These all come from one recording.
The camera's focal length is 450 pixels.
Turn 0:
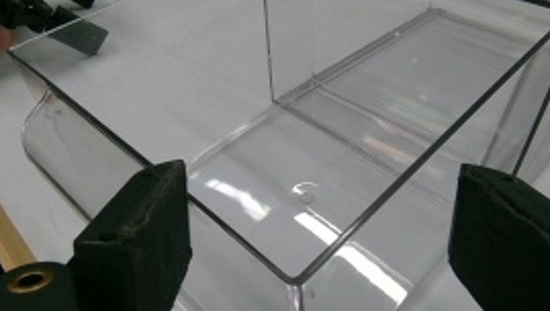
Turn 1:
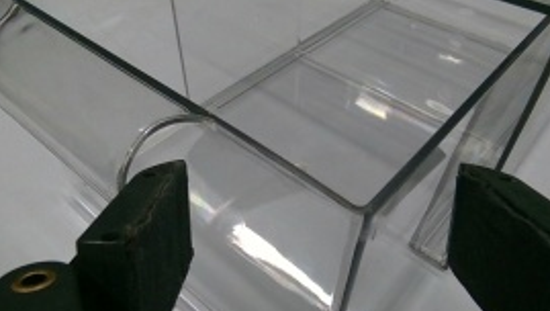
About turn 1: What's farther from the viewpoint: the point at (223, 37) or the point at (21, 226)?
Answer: the point at (223, 37)
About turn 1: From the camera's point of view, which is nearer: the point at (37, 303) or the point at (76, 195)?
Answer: the point at (37, 303)
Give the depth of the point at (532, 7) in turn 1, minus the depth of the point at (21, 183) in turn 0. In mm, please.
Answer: -159 mm
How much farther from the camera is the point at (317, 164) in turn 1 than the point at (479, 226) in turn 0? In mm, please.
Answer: 137 mm
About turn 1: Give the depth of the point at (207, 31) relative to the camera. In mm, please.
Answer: 220 mm
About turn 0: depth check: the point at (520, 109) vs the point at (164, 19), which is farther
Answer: the point at (164, 19)
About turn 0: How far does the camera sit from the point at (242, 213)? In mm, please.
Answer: 230 mm
